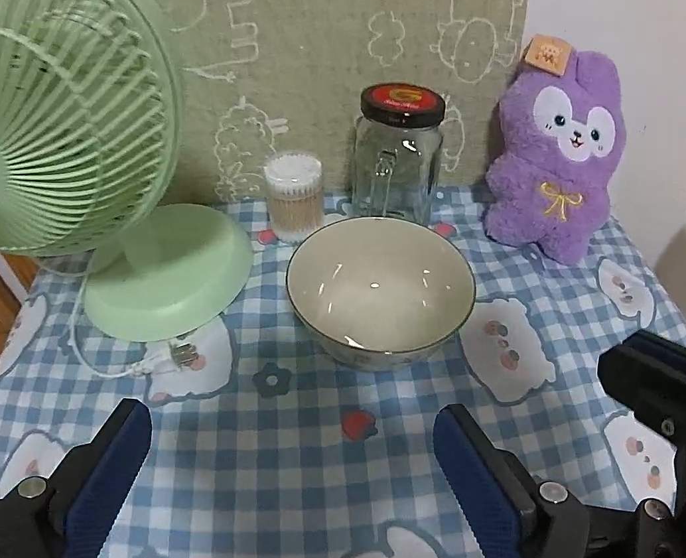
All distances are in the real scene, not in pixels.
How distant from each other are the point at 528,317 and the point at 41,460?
16.45 inches

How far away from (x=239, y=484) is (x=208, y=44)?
1.184 ft

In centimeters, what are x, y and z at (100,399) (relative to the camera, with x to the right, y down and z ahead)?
(-18.7, 9.4, 26.7)

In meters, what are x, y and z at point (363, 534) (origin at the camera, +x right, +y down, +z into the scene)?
(0.017, 0.156, 0.216)

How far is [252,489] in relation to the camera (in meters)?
0.23

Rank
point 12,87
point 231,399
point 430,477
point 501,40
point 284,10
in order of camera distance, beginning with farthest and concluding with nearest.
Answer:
point 501,40, point 284,10, point 231,399, point 430,477, point 12,87

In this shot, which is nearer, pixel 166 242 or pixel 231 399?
pixel 231 399

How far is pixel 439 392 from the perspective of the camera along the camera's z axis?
287mm

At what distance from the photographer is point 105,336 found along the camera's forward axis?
31.0cm

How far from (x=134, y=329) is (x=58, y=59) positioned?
0.791 ft

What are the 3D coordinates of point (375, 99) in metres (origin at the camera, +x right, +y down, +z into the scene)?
(0.029, -0.147, 0.311)

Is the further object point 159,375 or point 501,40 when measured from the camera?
point 501,40

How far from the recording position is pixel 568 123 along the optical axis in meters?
0.32

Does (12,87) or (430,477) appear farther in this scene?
(430,477)

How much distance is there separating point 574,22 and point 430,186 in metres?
0.26

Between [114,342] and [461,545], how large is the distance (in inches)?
12.26

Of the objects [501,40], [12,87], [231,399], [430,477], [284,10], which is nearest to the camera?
[12,87]

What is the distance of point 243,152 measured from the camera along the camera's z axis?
0.40 meters

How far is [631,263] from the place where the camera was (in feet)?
1.27

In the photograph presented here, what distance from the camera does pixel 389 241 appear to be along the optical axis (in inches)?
12.33

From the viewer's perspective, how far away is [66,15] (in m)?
0.11

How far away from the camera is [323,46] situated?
33.2 cm

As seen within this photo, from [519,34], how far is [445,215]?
0.21 m
